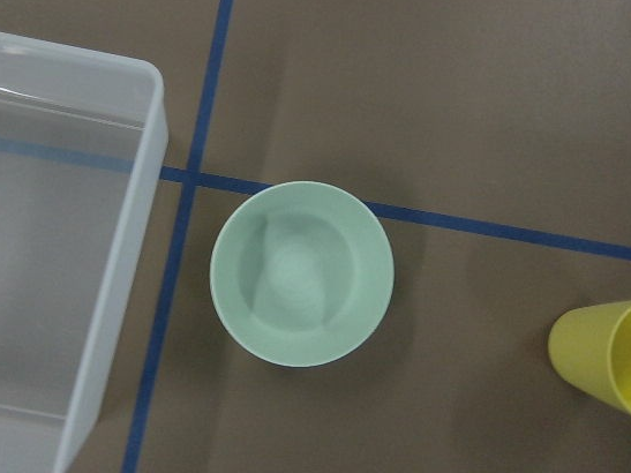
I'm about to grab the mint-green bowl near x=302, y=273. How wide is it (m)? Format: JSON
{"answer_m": 0.12}
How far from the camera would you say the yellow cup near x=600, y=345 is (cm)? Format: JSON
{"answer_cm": 33}
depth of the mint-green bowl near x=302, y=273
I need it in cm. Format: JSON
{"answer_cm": 39}
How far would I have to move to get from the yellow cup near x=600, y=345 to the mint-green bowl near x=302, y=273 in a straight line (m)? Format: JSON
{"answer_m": 0.20}
